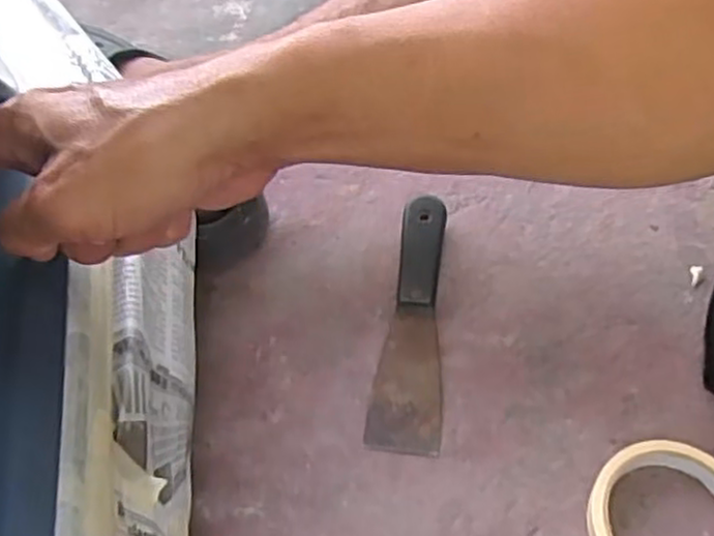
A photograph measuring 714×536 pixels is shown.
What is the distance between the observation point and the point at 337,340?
1.778 feet

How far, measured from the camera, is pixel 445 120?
275mm

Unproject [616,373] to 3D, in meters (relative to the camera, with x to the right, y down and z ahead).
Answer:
(0.178, 0.072, 0.510)

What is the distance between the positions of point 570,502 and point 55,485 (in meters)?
0.310

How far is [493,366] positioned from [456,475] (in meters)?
0.082

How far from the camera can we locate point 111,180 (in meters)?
0.267

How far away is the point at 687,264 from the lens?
22.01 inches

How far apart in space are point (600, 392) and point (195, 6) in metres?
0.549

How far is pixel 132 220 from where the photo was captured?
27.7 cm

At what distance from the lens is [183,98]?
269mm

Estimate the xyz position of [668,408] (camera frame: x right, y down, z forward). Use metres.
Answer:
(0.208, 0.093, 0.497)

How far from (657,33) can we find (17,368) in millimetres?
269

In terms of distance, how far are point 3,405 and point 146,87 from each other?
133mm

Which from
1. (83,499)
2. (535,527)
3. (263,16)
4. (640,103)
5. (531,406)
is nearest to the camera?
(640,103)

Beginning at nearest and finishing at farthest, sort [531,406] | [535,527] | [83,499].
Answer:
[83,499] → [535,527] → [531,406]

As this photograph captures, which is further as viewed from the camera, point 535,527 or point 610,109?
point 535,527

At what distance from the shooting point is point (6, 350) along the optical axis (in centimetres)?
30.3

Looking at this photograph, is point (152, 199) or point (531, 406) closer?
point (152, 199)

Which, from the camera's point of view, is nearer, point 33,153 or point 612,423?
point 33,153

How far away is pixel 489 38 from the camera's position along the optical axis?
262 mm

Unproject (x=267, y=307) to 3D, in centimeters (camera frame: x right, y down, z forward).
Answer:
(-6.7, 2.9, 56.4)

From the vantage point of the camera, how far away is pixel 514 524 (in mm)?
462

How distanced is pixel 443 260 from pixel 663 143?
12.37 inches
